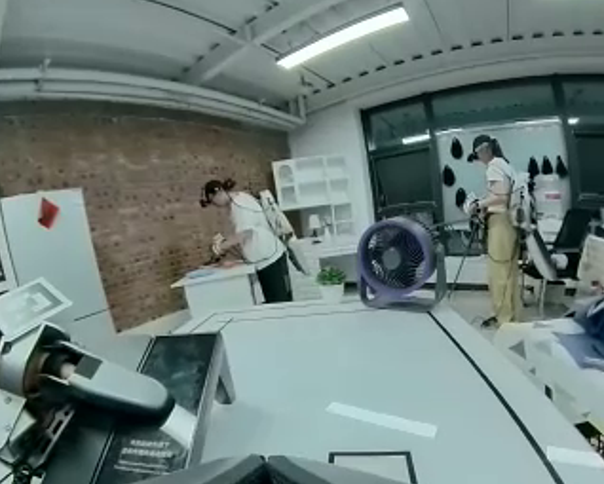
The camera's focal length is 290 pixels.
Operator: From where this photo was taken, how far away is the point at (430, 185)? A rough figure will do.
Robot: 3.80m.
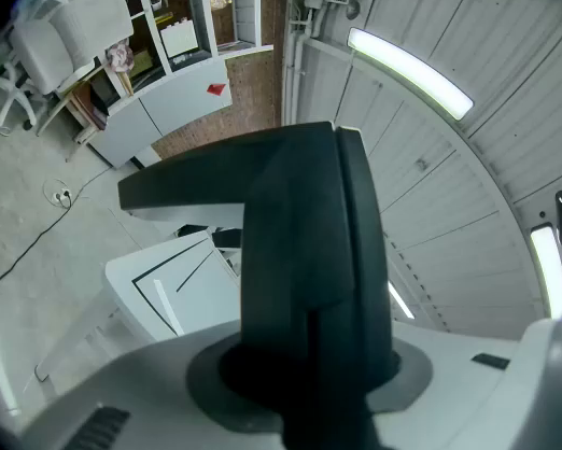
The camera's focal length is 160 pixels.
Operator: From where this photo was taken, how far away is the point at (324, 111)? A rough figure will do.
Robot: 2.30m.
